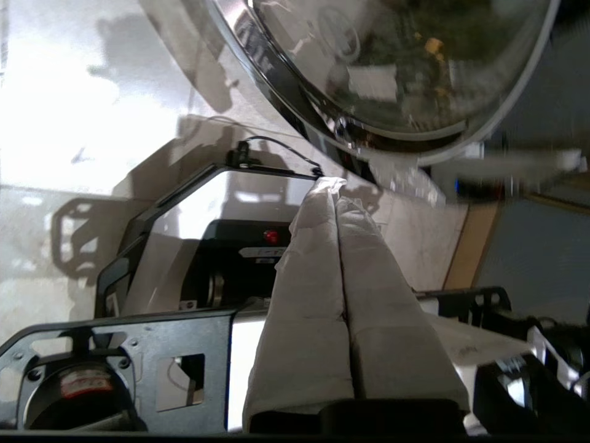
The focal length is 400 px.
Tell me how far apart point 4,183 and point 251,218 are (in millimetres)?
485

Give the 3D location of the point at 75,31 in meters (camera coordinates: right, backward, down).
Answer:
(-0.422, -0.767, -0.364)

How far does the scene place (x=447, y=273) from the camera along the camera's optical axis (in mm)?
1531

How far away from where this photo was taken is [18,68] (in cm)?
74.0

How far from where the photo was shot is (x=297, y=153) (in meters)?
1.07

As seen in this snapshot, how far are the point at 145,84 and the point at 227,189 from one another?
327 mm

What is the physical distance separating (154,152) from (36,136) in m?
0.22

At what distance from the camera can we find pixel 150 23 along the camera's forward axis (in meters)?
0.82

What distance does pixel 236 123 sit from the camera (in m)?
0.97

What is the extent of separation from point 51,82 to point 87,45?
0.329 ft

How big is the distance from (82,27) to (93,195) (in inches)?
12.98

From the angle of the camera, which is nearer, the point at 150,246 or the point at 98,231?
the point at 150,246

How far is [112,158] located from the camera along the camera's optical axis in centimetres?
85.4

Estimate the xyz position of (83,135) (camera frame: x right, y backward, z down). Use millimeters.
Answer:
(-434, -818, -175)

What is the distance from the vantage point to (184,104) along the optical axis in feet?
2.95

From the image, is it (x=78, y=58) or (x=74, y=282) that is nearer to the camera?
(x=78, y=58)

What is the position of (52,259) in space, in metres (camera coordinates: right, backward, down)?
(-0.519, -0.850, 0.082)

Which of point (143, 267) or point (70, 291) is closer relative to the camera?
point (143, 267)

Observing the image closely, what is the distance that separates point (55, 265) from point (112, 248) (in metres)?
0.12

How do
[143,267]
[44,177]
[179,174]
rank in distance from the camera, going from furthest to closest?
1. [179,174]
2. [44,177]
3. [143,267]

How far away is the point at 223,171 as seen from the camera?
2.355ft

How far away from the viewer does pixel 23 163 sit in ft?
2.56

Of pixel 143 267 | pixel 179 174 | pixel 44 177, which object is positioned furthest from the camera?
pixel 179 174
